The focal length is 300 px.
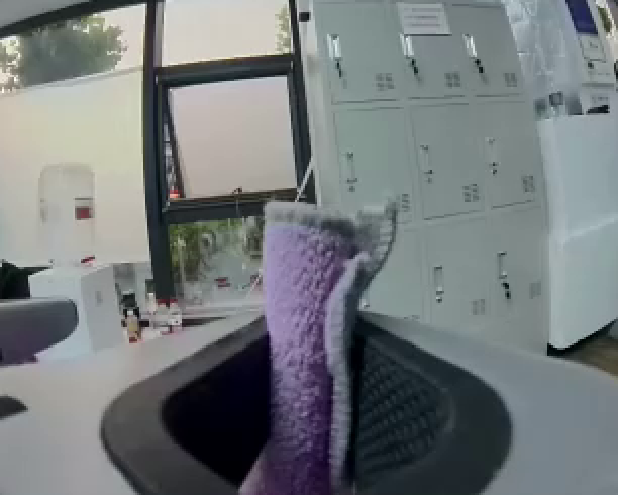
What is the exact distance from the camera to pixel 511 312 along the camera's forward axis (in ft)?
3.910

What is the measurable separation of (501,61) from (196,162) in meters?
1.750

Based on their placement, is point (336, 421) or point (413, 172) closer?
point (336, 421)

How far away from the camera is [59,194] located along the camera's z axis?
1137 millimetres

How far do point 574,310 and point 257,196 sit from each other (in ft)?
5.554

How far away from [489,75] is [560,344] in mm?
1235

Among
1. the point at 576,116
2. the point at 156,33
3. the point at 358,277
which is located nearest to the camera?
the point at 358,277

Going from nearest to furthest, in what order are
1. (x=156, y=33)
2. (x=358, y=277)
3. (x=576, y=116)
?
(x=358, y=277) → (x=576, y=116) → (x=156, y=33)

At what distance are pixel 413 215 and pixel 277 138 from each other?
41.28 inches

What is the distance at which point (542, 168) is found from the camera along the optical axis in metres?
1.103

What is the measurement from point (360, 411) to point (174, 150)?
198.2cm

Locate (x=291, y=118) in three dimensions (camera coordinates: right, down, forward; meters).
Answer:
(-0.106, -0.770, 1.718)

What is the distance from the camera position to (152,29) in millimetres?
1470

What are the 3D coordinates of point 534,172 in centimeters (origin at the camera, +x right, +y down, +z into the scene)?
(96.1, -26.8, 110.2)

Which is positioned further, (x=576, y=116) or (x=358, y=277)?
(x=576, y=116)

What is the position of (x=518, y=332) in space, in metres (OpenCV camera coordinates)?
(0.891, 0.410, 1.213)

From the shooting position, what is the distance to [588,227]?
111.2 cm

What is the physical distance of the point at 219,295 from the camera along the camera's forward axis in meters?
1.930

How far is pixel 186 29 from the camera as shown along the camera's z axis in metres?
1.571

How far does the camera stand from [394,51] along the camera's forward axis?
97.0cm

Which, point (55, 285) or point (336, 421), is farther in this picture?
point (55, 285)

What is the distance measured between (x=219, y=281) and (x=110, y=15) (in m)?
1.989

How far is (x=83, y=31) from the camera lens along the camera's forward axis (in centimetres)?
148.9
